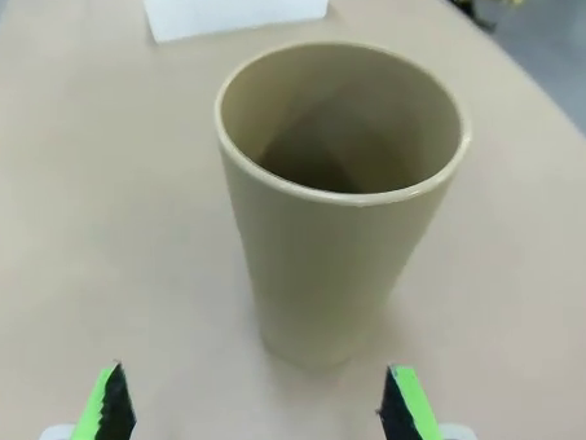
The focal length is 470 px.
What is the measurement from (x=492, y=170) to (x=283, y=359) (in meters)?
0.23

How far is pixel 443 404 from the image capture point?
0.25 meters

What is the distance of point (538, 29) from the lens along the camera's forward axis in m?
2.27

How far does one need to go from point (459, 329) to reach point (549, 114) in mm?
268

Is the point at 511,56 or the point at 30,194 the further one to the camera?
the point at 511,56

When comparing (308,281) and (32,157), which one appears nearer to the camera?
(308,281)

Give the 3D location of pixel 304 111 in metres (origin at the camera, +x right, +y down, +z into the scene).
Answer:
(0.006, -0.047, 0.204)

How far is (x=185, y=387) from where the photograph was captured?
0.819 ft

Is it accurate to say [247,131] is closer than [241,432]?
Yes

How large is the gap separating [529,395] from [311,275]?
0.18 metres

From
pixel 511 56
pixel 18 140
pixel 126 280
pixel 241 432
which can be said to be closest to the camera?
pixel 241 432

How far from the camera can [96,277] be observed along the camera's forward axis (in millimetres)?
292

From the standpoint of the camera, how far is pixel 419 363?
263 mm

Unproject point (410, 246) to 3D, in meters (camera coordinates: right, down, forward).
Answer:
(0.043, 0.009, 0.166)

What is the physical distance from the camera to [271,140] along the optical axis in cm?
20.6

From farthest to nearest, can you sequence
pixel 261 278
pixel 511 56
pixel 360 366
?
pixel 511 56
pixel 360 366
pixel 261 278

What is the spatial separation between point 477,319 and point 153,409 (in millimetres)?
205

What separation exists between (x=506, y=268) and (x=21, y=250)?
34.7 cm

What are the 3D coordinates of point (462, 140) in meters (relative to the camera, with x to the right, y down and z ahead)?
(0.056, -0.026, 0.147)

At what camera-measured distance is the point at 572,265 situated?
0.31m

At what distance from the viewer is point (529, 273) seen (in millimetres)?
302

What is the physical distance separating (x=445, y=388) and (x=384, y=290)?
0.10m

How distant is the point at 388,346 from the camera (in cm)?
27.0
